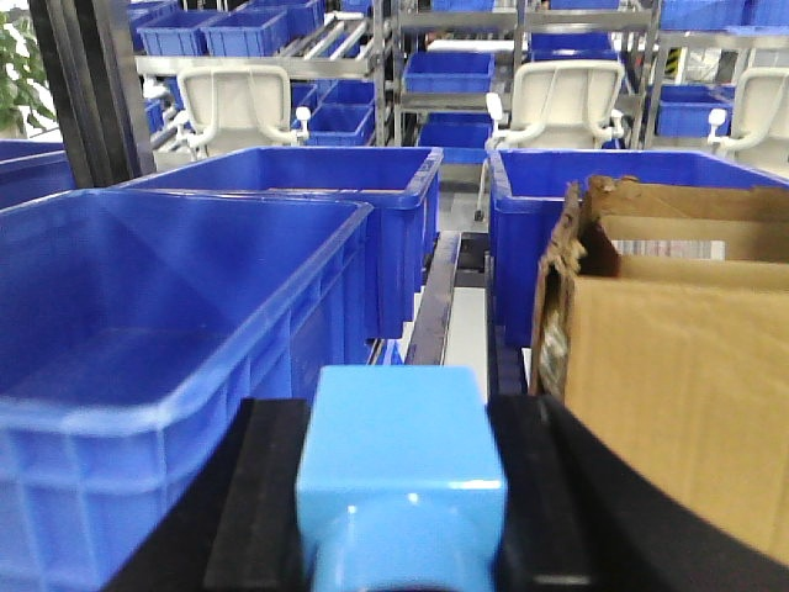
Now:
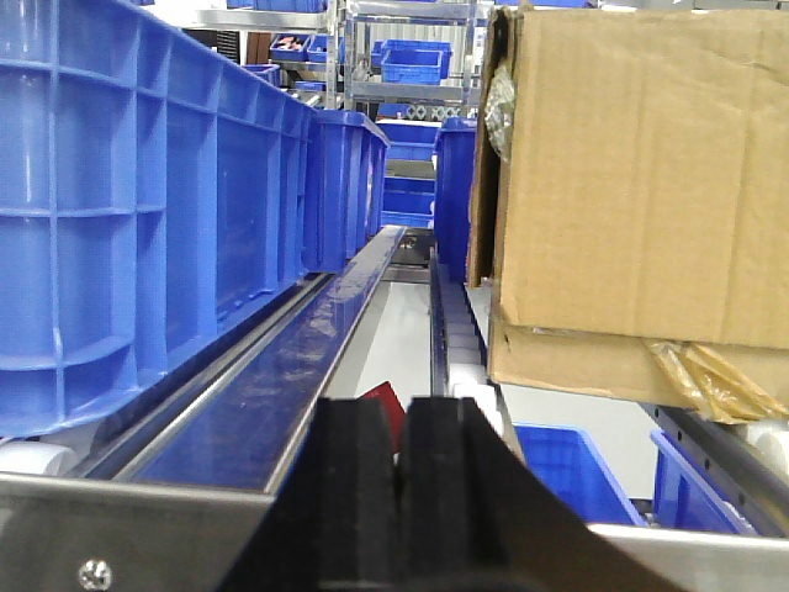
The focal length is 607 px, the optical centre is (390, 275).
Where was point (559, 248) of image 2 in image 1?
hidden
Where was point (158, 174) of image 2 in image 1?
hidden
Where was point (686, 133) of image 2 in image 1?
[735, 404]
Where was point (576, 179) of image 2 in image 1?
[627, 434]
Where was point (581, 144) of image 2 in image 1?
[632, 405]
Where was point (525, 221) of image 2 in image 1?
hidden
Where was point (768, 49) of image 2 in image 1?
out of view
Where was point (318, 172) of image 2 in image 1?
[376, 252]
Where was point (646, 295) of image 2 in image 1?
hidden
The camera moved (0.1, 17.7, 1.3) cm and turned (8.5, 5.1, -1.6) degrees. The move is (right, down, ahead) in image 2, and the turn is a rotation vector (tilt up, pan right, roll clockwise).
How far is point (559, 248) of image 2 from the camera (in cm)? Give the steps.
Match in image 1: hidden, so can't triangulate
Depth by eye ≈ 29.7 cm
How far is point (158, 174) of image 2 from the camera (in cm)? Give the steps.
Match in image 1: hidden, so can't triangulate
Depth by eye ≈ 27.8 cm
